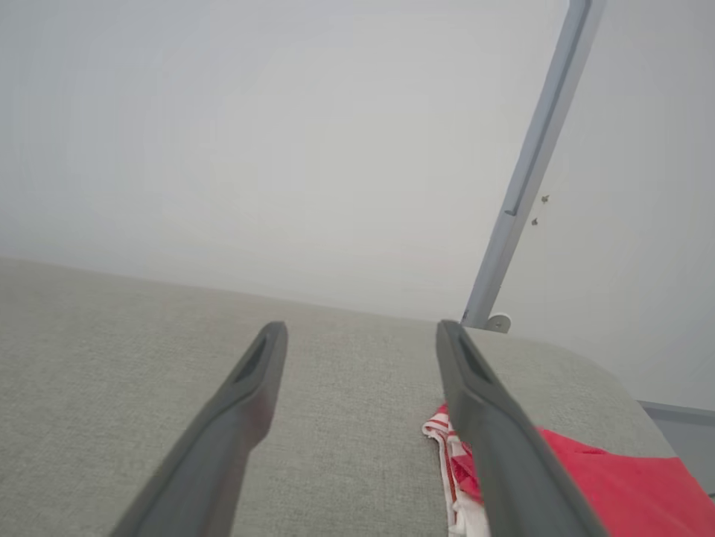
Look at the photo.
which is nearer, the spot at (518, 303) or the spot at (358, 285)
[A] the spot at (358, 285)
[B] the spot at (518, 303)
A
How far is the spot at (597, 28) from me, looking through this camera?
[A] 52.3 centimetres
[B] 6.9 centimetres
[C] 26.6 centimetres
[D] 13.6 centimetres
A
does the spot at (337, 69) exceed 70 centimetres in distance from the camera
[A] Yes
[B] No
B
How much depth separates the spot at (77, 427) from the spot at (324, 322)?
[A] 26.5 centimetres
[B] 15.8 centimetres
B
